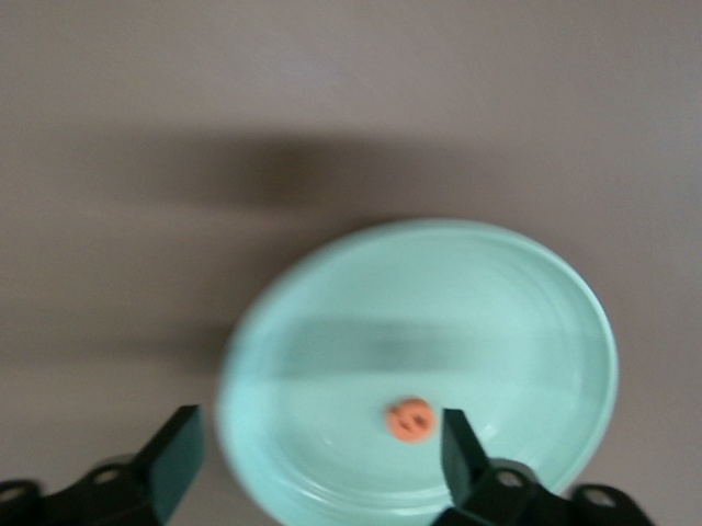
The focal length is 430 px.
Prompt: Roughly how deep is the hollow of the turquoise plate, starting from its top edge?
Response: around 21 mm

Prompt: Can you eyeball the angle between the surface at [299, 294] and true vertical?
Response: around 46 degrees

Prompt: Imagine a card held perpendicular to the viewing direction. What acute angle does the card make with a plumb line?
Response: around 70 degrees

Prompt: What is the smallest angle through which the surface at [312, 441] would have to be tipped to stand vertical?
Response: around 83 degrees

